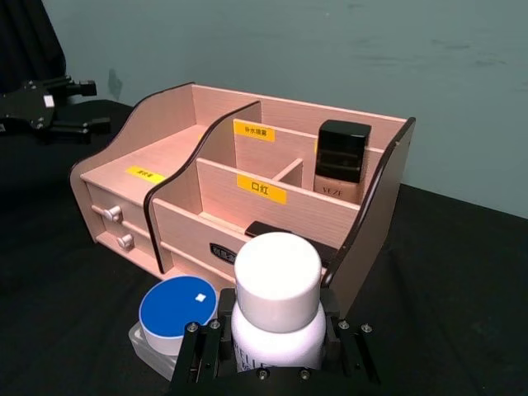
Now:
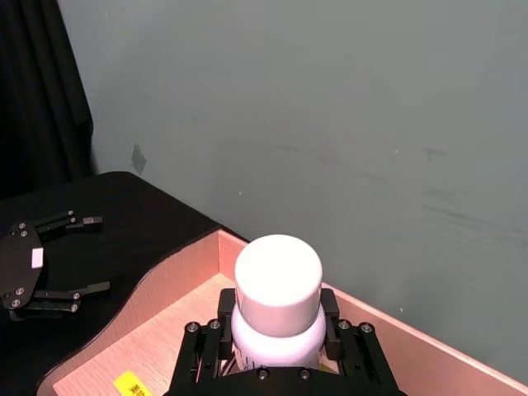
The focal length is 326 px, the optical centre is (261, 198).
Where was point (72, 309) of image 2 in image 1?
[83, 131]
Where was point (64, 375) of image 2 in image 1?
[87, 171]
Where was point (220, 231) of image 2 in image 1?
[193, 85]
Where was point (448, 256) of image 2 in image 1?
[373, 96]
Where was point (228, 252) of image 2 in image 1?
[202, 100]
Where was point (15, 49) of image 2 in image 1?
out of view
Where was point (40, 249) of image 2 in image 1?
[50, 96]
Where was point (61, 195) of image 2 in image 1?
hidden
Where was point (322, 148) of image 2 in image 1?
[273, 26]
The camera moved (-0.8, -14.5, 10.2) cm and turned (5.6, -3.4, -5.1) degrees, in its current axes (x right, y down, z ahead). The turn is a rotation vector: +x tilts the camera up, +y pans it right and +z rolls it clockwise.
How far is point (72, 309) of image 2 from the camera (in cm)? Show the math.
Same point in image 1: (83, 131)
Lens distortion: small
Without the rotation = (83, 131) rotated by (-5.6, 3.4, 5.1) degrees = (115, 151)
Shift in y = 151 - 309 = -158 px
Pixels from centre = 151 - 198 = -47 px
Depth = (focal length * move down - pixels from centre * move ahead) / shift = (326 * (-14.5) - (-47) * 10.2) / (-158) = (-4727 - (-479.4)) / (-158) = -4247.6 / (-158) = 26.9 cm
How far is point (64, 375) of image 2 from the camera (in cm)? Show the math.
Same point in image 1: (87, 171)
Lens distortion: small
Without the rotation = (87, 171) rotated by (-5.6, 3.4, 5.1) degrees = (114, 189)
Shift in y = 189 - 375 = -186 px
Pixels from centre = 189 - 198 = -9 px
Depth = (focal length * move down - pixels from centre * move ahead) / shift = (326 * (-14.5) - (-9) * 10.2) / (-186) = (-4727 - (-91.8)) / (-186) = -4635.2 / (-186) = 24.9 cm
